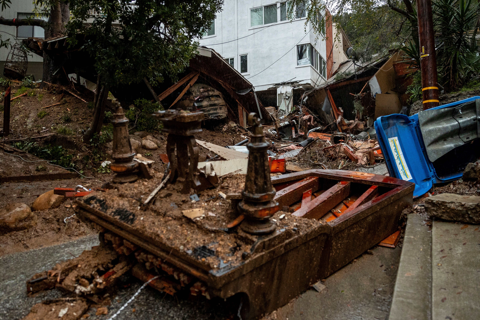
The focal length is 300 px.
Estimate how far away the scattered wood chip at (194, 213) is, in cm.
222.1
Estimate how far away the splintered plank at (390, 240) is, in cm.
350.2
